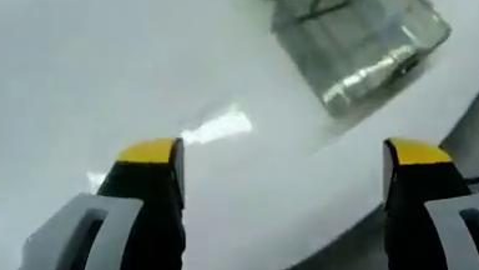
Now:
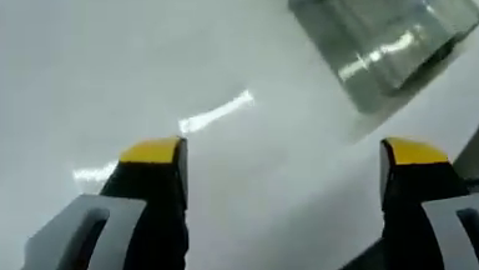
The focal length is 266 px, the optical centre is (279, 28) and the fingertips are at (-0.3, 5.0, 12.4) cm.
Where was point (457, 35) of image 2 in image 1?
[421, 50]
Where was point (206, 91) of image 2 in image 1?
[197, 106]
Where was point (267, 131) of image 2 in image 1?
[250, 140]
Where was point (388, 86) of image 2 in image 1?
[358, 98]
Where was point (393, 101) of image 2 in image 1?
[361, 111]
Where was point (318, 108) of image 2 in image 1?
[296, 118]
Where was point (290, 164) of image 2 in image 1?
[272, 170]
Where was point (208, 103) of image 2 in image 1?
[197, 116]
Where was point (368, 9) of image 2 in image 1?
[343, 29]
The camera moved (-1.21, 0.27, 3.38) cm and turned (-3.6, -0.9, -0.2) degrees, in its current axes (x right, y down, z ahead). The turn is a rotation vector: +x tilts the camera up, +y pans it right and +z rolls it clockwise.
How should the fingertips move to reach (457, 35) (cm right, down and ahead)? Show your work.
Match in image 1: (421, 50)
Lens distortion: too large to triangulate
Depth ≈ 18.2 cm
Right of the camera ≈ 14.6 cm
Down from the camera ≈ 0.6 cm
From the fingertips = (right, down, depth) - fingertips = (14.6, 0.6, 18.2) - (-0.3, 5.0, 12.4) = (14.9, -4.4, 5.8) cm
Between the fingers? no
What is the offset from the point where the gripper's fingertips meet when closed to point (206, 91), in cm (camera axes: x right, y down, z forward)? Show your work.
Match in image 1: (197, 106)
Lens distortion: small
Corrected for the turn = (197, 106) rotated by (3.6, 0.9, 0.2) degrees = (203, 88)
Parallax in x = 203 - 206 = -3 px, too small to triangulate
Depth ≈ 17.1 cm
Right of the camera ≈ -4.9 cm
Down from the camera ≈ 4.3 cm
From the fingertips = (right, down, depth) - fingertips = (-4.9, 4.3, 17.1) - (-0.3, 5.0, 12.4) = (-4.6, -0.7, 4.7) cm
Between the fingers? no
